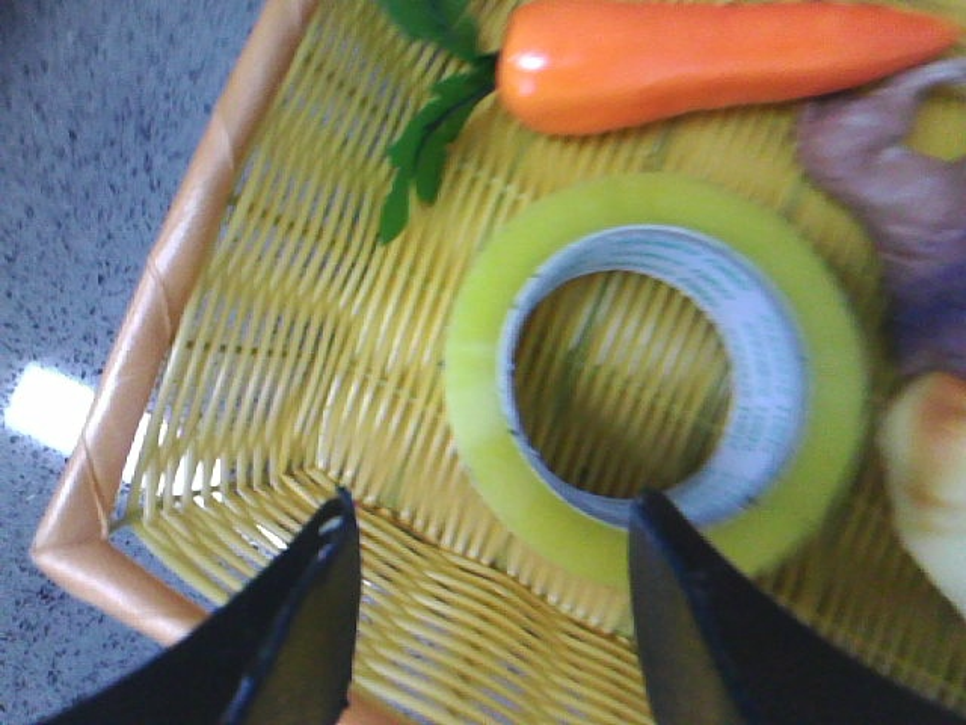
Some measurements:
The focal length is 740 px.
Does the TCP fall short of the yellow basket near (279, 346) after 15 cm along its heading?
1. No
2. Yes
1
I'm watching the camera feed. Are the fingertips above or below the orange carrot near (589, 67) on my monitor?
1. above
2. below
2
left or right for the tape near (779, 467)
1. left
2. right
2
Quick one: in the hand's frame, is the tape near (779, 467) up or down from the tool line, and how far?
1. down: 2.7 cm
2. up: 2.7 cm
1
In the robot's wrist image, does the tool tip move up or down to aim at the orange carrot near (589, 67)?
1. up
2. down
1
